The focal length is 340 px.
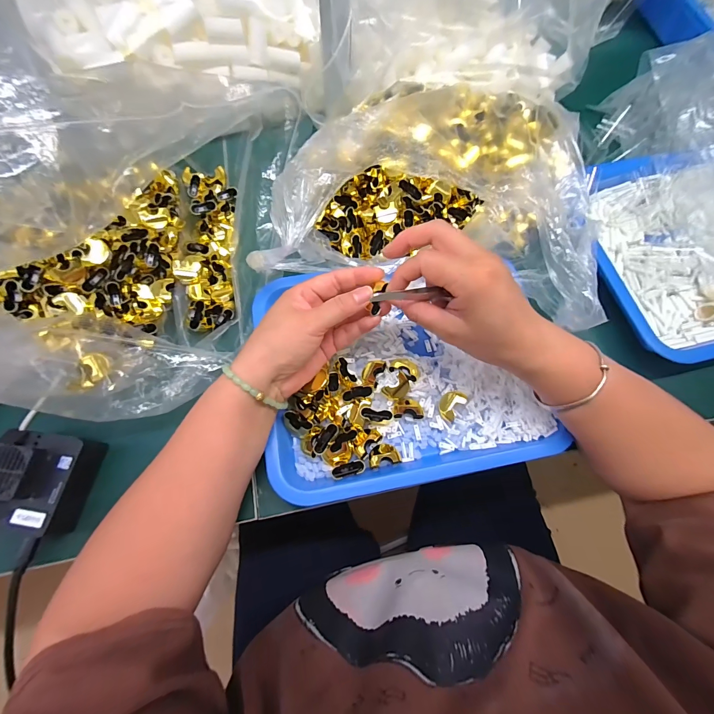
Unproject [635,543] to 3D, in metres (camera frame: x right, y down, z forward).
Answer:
(0.246, 0.165, 0.296)

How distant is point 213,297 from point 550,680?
0.422 meters

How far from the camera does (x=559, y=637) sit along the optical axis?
0.785ft

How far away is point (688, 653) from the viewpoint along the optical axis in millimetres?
197

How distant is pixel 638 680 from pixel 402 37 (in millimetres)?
651

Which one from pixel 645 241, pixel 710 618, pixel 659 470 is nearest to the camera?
pixel 710 618

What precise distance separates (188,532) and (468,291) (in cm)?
26.1

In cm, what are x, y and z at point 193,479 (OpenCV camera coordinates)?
(-11.6, 8.7, 23.9)

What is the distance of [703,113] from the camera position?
15.51 inches

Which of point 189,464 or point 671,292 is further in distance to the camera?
point 671,292

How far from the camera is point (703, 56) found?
16.78 inches

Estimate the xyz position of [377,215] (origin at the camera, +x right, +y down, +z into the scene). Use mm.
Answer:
(22, -155, 366)

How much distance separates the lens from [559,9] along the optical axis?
1.389 feet

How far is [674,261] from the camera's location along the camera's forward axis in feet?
1.311

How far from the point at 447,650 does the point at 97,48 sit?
63.2cm

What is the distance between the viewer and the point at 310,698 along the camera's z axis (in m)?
0.204

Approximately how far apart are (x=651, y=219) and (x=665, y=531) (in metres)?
0.368

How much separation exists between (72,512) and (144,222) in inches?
11.24

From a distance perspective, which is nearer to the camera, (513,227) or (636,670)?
(636,670)

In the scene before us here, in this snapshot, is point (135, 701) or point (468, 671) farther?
point (468, 671)

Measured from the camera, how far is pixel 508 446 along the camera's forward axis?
12.42 inches

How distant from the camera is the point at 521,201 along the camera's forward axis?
1.030 feet

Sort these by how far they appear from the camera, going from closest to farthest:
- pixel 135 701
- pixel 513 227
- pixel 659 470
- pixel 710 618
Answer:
pixel 135 701, pixel 710 618, pixel 659 470, pixel 513 227
